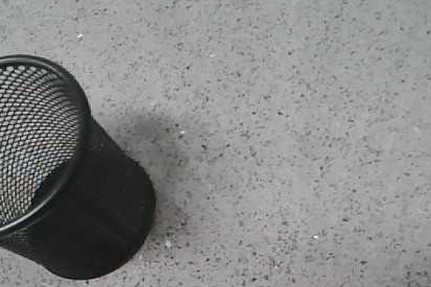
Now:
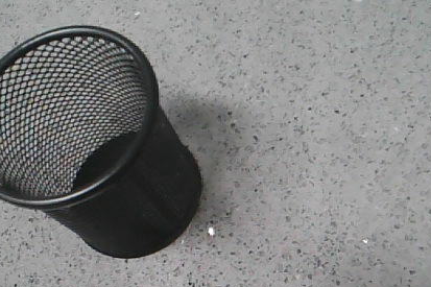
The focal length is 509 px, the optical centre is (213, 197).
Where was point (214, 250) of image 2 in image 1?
[172, 262]
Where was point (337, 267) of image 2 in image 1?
[292, 265]
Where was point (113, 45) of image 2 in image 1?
[44, 71]
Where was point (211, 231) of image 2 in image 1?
[168, 243]
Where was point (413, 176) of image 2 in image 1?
[357, 169]
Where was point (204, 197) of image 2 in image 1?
[158, 211]
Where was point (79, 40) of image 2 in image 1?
[11, 69]
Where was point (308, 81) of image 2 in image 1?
[250, 87]
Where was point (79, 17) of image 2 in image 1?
[23, 44]
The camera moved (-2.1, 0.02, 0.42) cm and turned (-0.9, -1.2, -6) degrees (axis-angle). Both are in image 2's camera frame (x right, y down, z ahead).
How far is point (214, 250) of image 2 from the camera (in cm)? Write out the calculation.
Same point in image 1: (172, 262)
Lens distortion: small
Corrected for the turn = (172, 262) rotated by (0.9, 1.2, 6) degrees = (177, 250)
Disparity in x = 177 − 214 = -37 px
Pixels from centre = 177 − 213 = -36 px
Depth = (focal length × move right − pixels from centre × move ahead) / disparity = (509 × (-2.1) − (-36) × 0.42) / (-37) = (-1068.9 − (-15.12)) / (-37) = -1053.78 / (-37) = 28.5 cm
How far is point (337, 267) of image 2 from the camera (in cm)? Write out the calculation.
Same point in image 1: (292, 265)
Lens distortion: small
Corrected for the turn = (292, 265) rotated by (0.9, 1.2, 6) degrees = (296, 266)
Disparity in x = 296 − 337 = -41 px
Pixels from centre = 296 − 213 = 83 px
Depth = (focal length × move right − pixels from centre × move ahead) / disparity = (509 × (-2.1) − 83 × 0.42) / (-41) = (-1068.9 − 34.86) / (-41) = -1103.76 / (-41) = 26.9 cm
